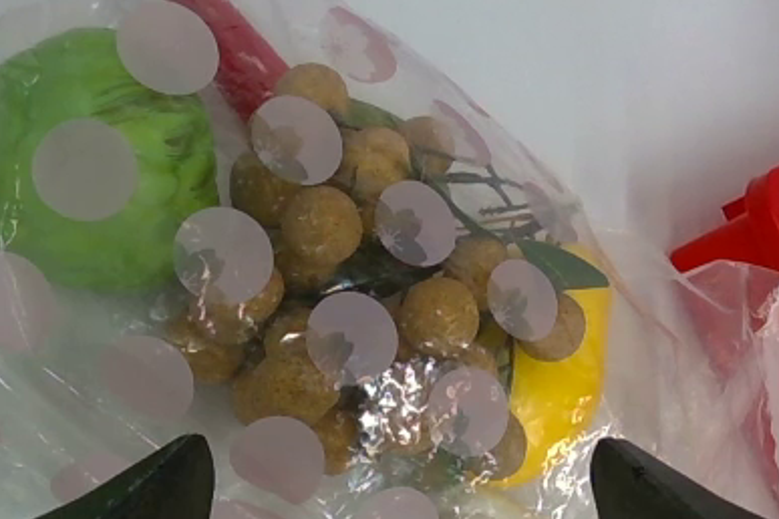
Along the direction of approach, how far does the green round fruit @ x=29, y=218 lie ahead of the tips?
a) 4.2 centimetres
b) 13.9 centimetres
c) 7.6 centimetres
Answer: c
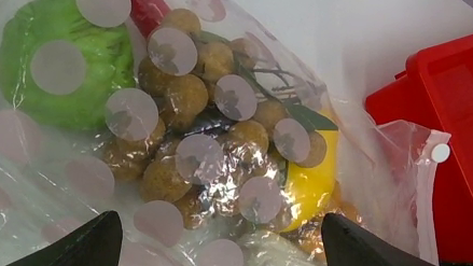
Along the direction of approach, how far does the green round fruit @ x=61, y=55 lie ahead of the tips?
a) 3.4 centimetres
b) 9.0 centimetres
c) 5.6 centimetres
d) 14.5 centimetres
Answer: b
